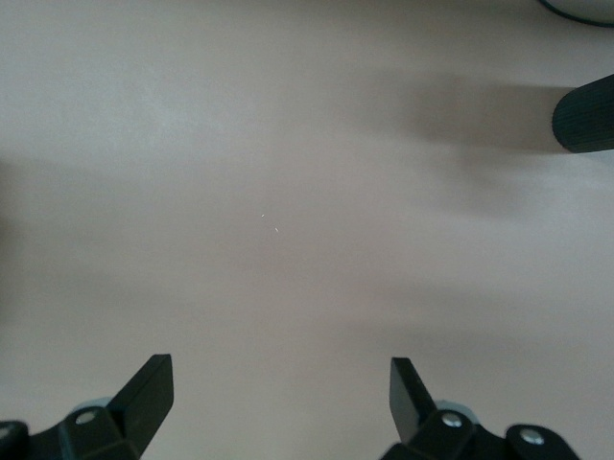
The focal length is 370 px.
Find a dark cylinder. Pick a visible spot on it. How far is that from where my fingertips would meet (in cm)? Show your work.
Where the fingertips would meet: at (284, 366), depth ~ 16.4 cm
Dark cylinder: at (582, 119), depth ~ 46.9 cm
Ahead = object depth - fingertip depth = 46.9 - 16.4 = 30.5 cm
Right of the fingertips ~ 35.9 cm
Down from the fingertips ~ -20.3 cm
Distance = sqrt(ahead**2 + right**2 + down**2) = sqrt(30.5**2 + 35.9**2 + (-20.3)**2) = 51.3 cm
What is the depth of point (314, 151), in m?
0.549
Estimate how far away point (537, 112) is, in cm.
54.1
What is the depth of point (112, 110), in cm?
54.2
